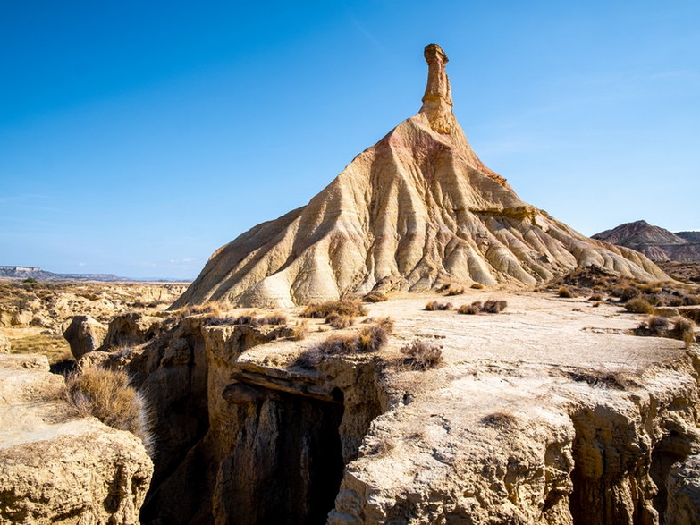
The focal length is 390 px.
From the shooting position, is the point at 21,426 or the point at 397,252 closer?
the point at 21,426

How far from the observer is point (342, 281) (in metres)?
31.2

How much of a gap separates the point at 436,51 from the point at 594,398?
56963mm

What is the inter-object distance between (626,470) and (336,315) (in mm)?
9508

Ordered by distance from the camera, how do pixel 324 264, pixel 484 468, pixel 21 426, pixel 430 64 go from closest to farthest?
1. pixel 484 468
2. pixel 21 426
3. pixel 324 264
4. pixel 430 64

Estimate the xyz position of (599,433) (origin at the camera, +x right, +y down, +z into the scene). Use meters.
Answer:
(3.68, 2.52, 5.66)

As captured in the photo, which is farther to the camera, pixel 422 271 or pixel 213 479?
pixel 422 271

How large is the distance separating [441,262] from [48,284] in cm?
6398

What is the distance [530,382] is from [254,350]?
248 inches

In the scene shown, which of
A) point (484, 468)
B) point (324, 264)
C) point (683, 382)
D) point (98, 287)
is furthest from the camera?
point (98, 287)

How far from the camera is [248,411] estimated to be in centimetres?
922

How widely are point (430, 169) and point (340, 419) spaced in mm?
38645

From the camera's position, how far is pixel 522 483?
470cm

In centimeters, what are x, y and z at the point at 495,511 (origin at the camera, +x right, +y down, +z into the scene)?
(166, 283, 438)

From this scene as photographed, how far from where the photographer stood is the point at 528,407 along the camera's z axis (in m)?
5.66

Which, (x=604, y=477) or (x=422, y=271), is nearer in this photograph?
(x=604, y=477)

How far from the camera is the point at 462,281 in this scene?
100ft

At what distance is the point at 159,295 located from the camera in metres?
58.6

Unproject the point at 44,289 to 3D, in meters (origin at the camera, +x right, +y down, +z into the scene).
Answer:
(-37.79, 3.32, 48.60)

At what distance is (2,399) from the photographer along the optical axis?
6.06 metres

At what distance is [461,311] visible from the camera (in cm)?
1624

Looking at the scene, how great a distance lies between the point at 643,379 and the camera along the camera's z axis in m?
6.66

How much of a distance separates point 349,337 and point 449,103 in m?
51.5
